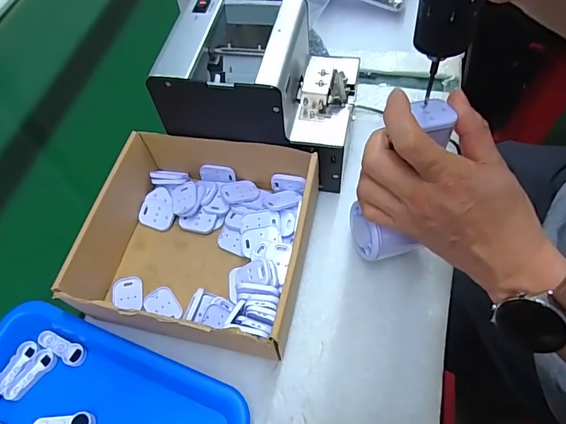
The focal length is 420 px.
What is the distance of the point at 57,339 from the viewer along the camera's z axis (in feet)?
1.237

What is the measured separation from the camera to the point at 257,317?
34.5cm

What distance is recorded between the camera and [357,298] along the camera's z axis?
389 millimetres

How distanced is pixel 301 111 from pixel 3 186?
14.89 inches

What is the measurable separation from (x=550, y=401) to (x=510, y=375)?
4.3cm

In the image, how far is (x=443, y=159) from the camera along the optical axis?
11.23 inches

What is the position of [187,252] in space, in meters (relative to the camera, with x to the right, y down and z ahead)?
(-0.100, 0.042, 0.426)

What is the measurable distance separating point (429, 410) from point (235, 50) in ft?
1.198

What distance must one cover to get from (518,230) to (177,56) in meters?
0.311

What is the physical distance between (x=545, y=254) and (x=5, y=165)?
22.45 inches

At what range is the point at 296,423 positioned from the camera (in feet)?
1.101

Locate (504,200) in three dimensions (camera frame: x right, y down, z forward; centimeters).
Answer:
(15.2, -0.8, 29.6)

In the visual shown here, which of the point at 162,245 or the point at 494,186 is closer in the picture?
the point at 494,186

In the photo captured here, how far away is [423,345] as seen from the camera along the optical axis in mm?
361

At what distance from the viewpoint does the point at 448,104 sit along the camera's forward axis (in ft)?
1.012

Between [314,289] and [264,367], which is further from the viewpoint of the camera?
[314,289]

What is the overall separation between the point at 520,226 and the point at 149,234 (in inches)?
13.21

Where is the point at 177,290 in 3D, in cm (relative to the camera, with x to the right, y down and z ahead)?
(-10.6, 7.8, 40.5)

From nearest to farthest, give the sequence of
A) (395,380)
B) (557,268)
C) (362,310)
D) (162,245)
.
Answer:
(557,268), (395,380), (362,310), (162,245)

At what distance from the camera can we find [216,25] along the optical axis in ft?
1.380

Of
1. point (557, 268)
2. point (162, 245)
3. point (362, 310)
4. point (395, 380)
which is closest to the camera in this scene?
point (557, 268)

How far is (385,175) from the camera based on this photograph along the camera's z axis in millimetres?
314
